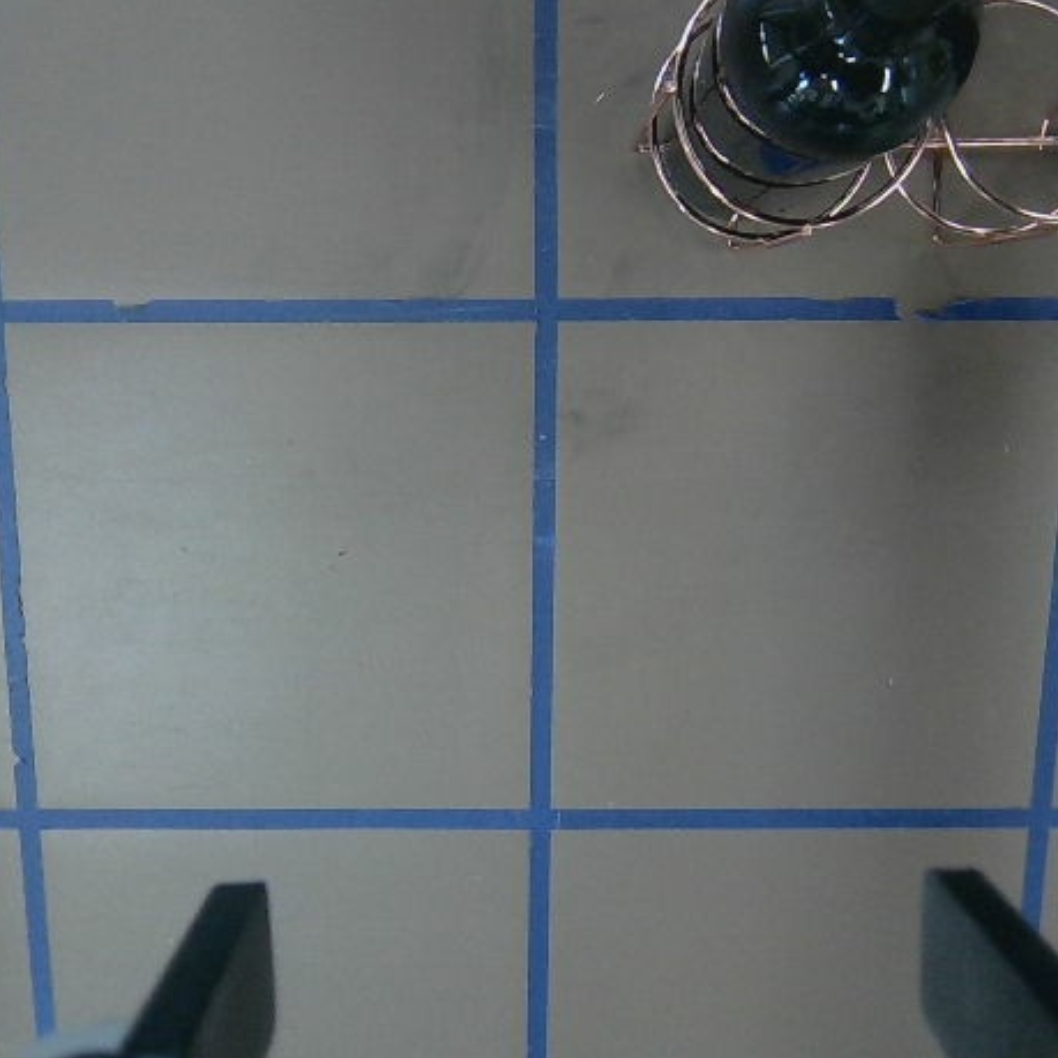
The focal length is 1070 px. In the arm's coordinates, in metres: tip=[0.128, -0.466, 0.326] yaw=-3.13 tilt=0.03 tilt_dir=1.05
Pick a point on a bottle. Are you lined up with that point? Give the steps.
Bottle: pixel (840, 51)
Going straight down, the gripper lands at: (547, 552)
Gap right in the image ≈ 0.076 m
Gap up in the image ≈ 0.162 m
Image right, in the arm's axes = (cos(yaw), sin(yaw)) = (cos(-3.13), sin(-3.13)) = (-1.000, -0.012)
Image up, in the arm's axes = (-sin(yaw), cos(yaw)) = (0.012, -1.000)
Move = gap right × image right + gap up × image up = 0.076 × (-1.000, -0.012) + 0.162 × (0.012, -1.000) = (-0.074, -0.163) m
Target = tip + move = (0.128, -0.466) + (-0.074, -0.163) = (0.054, -0.629) m
Length of the move = √((-0.074)² + (-0.163)²) = 0.179 m
Lined up (within 0.02 m)? 0.179 ≥ 0.02, so no
